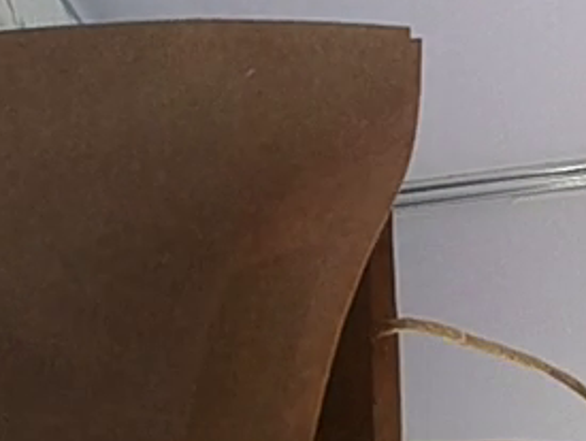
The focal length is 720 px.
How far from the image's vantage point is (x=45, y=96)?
0.483 ft

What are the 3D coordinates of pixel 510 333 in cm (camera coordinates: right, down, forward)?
(29.5, 15.1, 93.8)

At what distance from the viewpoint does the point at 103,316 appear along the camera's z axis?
13.1 cm

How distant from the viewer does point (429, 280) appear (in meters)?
1.005

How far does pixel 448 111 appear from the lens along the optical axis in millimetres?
909

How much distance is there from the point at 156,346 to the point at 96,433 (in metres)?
0.020

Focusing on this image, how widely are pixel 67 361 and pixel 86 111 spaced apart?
53mm

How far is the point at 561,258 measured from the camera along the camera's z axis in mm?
973

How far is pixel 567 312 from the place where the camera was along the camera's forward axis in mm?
933

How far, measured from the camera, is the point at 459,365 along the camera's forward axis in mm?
935

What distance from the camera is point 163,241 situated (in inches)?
5.44

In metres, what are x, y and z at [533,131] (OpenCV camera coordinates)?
(0.331, -0.124, 0.950)

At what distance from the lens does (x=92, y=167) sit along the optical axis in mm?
142

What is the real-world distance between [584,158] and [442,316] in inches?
12.62

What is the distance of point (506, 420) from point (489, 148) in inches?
14.64

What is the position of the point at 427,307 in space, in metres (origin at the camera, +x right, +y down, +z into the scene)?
(0.187, 0.121, 0.986)
